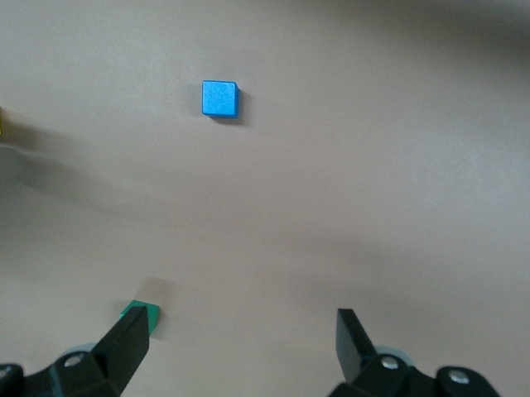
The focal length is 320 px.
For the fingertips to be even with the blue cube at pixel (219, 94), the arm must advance 32.7 cm.
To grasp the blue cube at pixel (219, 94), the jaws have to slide left.
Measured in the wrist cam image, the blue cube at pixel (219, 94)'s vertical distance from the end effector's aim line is 17.7 cm up.
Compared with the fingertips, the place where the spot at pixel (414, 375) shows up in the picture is lower.
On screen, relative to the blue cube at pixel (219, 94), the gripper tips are lower.
